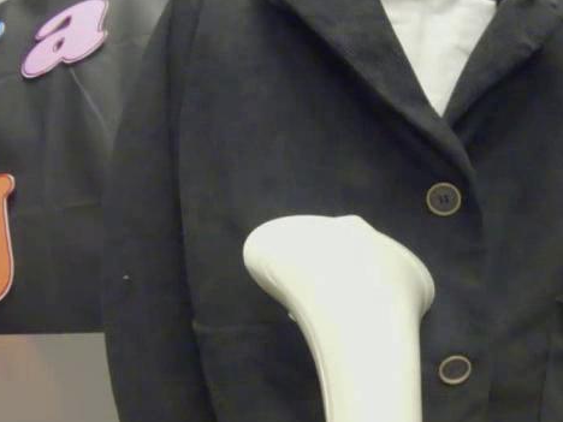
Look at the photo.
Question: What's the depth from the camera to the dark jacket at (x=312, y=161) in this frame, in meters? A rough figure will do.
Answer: Close to 0.22 m.

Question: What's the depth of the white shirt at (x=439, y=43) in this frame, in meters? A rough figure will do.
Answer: Close to 0.25 m.

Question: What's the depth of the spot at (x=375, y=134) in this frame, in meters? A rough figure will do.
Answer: Close to 0.23 m.

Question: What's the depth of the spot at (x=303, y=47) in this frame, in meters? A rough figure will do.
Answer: Close to 0.23 m.

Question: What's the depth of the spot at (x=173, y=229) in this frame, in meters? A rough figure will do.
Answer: Close to 0.23 m.

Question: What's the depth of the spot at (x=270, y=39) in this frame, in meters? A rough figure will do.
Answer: Close to 0.23 m.

